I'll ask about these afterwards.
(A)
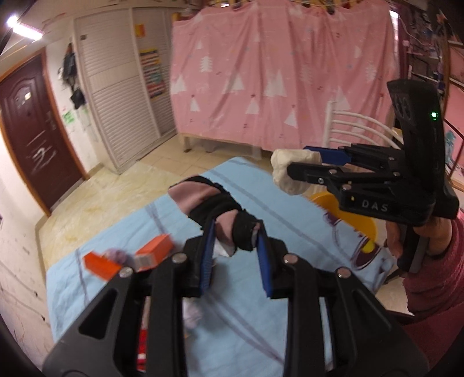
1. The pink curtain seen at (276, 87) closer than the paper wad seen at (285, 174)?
No.
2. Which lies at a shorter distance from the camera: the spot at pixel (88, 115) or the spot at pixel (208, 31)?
Going with the spot at pixel (208, 31).
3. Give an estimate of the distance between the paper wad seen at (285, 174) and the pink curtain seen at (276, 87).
Roughly 50.1 inches.
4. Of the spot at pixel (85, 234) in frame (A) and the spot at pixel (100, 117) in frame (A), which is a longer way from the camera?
The spot at pixel (100, 117) in frame (A), by depth.
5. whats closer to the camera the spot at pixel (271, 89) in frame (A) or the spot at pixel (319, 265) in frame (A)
Looks like the spot at pixel (319, 265) in frame (A).
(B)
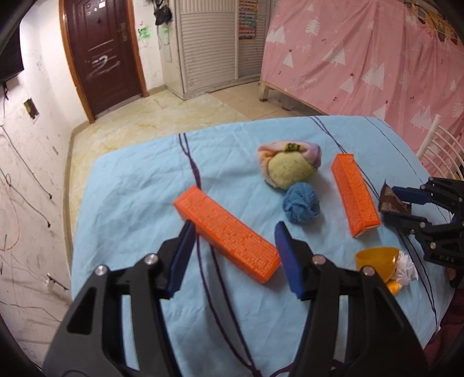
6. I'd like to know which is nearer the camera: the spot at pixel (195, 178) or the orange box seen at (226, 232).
Should be the orange box seen at (226, 232).
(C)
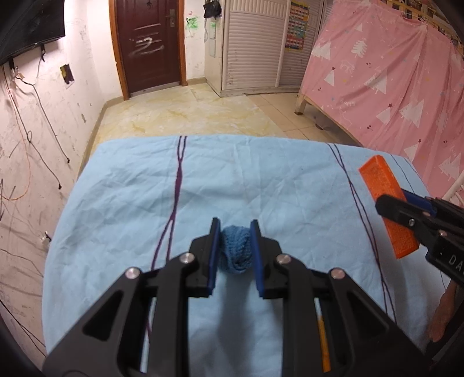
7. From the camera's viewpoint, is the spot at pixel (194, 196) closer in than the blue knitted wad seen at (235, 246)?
No.
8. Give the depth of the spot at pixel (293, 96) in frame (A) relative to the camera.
I'd say 45.6 inches.
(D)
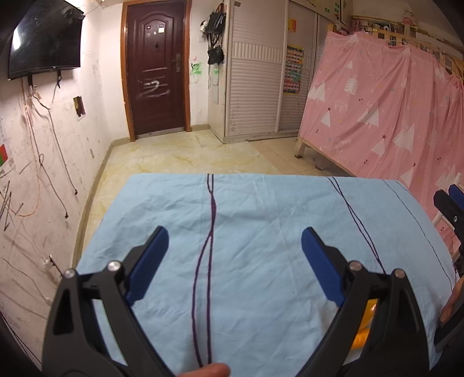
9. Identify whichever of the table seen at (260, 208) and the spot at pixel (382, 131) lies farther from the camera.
I'd go with the spot at pixel (382, 131).
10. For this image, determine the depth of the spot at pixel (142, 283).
2.7 inches, roughly.
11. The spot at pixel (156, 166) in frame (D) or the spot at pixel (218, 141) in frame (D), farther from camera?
I'd go with the spot at pixel (218, 141) in frame (D).
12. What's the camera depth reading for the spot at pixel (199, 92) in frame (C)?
77.7 inches or so.
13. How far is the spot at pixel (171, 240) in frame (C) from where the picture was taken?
Somewhere near 5.3 inches.
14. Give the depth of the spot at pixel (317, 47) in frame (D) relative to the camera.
I'd say 70.6 inches.
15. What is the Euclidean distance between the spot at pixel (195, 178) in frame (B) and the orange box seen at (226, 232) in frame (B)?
It comes to 2.9 inches.
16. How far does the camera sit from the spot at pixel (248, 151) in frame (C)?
Looks like 8.1 inches.
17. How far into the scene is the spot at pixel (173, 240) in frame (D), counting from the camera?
Looks like 6.8 inches.
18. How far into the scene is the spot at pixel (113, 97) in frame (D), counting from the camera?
Somewhere near 67.7 inches.
